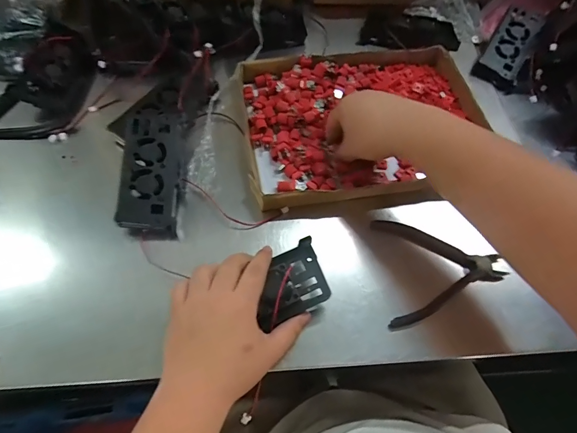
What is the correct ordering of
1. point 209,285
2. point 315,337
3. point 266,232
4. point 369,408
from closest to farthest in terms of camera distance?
1. point 209,285
2. point 315,337
3. point 266,232
4. point 369,408

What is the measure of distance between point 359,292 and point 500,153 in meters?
0.191

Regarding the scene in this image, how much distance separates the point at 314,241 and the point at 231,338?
144mm

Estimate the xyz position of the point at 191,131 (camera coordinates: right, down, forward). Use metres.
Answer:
(-0.137, -0.119, 0.522)

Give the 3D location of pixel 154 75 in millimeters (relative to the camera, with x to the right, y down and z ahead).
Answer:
(-194, -205, 537)

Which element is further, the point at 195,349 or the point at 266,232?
the point at 266,232

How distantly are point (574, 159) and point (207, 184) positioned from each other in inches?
19.51

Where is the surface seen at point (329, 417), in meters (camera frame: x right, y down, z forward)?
(0.052, 0.256, 0.473)

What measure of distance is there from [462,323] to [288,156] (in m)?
0.276

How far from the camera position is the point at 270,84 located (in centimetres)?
50.7

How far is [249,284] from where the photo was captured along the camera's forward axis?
1.140ft

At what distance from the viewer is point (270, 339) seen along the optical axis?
1.121 feet

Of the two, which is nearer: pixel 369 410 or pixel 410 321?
pixel 410 321

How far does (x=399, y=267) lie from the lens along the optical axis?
1.461 feet

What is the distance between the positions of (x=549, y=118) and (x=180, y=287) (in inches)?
22.42

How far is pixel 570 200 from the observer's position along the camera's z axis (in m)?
0.282

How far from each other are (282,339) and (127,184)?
0.798ft

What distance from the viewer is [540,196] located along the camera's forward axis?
0.961 feet

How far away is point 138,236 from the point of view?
1.384 feet

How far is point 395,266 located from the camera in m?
0.447

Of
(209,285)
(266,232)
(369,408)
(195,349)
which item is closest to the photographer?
(195,349)

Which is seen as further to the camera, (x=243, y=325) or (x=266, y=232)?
(x=266, y=232)

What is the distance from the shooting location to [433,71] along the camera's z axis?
1.836 feet
